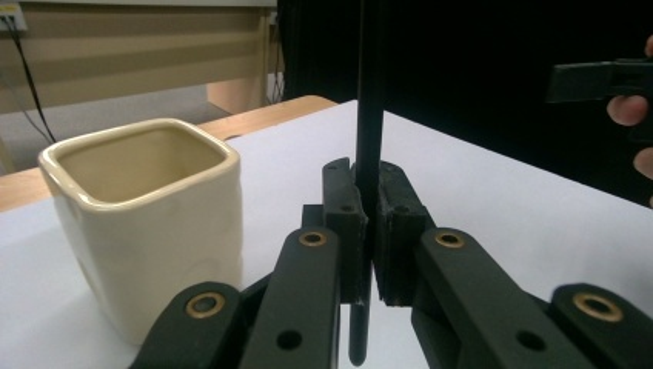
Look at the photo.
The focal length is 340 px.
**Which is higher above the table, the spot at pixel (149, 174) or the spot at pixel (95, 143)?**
spot at pixel (95, 143)

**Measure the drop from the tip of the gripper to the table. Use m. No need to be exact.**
0.14

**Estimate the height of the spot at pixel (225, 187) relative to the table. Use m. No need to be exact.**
0.10

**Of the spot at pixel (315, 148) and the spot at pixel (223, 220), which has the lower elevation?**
spot at pixel (315, 148)

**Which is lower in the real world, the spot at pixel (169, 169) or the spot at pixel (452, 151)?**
spot at pixel (452, 151)

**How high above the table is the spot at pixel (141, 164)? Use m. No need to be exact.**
0.08

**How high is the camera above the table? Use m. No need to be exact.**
0.20

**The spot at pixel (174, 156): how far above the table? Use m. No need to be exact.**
0.09

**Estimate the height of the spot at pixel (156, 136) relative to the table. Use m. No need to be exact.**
0.10

